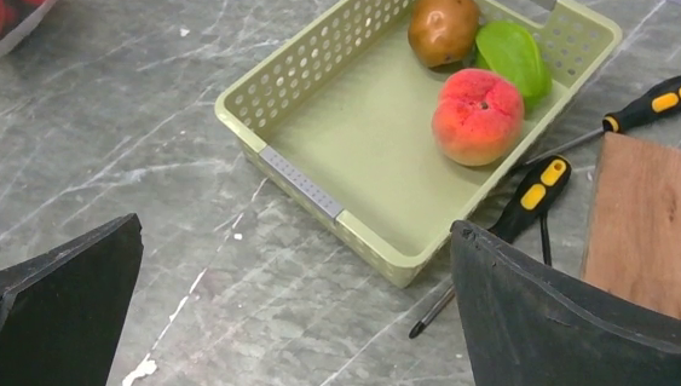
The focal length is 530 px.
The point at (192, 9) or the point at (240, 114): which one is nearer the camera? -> Should be the point at (240, 114).
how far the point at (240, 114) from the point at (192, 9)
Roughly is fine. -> I get 8 inches.
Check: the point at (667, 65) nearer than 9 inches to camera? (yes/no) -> No.
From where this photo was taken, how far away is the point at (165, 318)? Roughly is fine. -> Roughly 17 inches from the viewpoint.
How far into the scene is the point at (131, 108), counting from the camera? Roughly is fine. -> Somewhere near 20 inches.
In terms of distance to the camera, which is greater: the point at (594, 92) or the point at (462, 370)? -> The point at (594, 92) is further.
